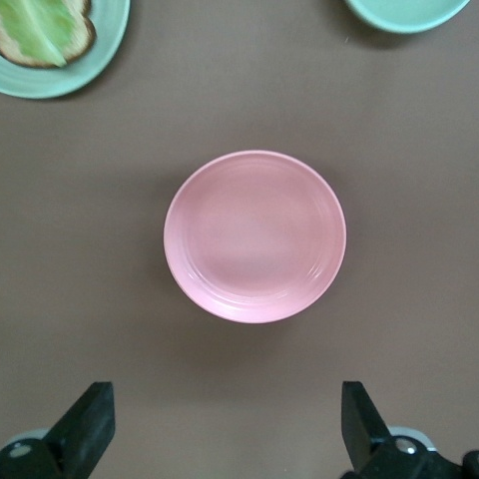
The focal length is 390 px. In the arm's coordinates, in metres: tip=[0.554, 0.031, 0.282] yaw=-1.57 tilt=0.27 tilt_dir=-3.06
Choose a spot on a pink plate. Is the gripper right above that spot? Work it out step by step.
Pink plate: at (255, 225)
Spot straight below the gripper: (237, 209)
Error right in the picture ≈ 0.020 m
Error up in the picture ≈ -0.018 m
Picture right, in the arm's axes = (cos(yaw), sin(yaw)) = (cos(-1.57), sin(-1.57)) = (0.001, -1.000)
Picture up, in the arm's axes = (-sin(yaw), cos(yaw)) = (1.000, 0.001)
Move = error right × picture right + error up × picture up = 0.020 × (0.001, -1.000) + (-0.018) × (1.000, 0.001) = (-0.018, -0.020) m
Goal = tip + move = (0.554, 0.031) + (-0.018, -0.020) = (0.536, 0.011) m
Distance to move = √((-0.018)² + (-0.020)²) = 0.027 m
Lined up (within 0.02 m)? 0.027 ≥ 0.02, so no
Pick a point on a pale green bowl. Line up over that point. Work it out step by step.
Pale green bowl: at (391, 15)
Spot straight below the gripper: (237, 209)
Error right in the picture ≈ 0.149 m
Error up in the picture ≈ 0.188 m
Picture right, in the arm's axes = (cos(yaw), sin(yaw)) = (cos(-1.57), sin(-1.57)) = (0.001, -1.000)
Picture up, in the arm's axes = (-sin(yaw), cos(yaw)) = (1.000, 0.001)
Move = error right × picture right + error up × picture up = 0.149 × (0.001, -1.000) + 0.188 × (1.000, 0.001) = (0.188, -0.149) m
Goal = tip + move = (0.554, 0.031) + (0.188, -0.149) = (0.742, -0.118) m
Distance to move = √(0.188² + (-0.149)²) = 0.240 m
Already lined up (within 0.02 m)? 0.240 ≥ 0.02, so no
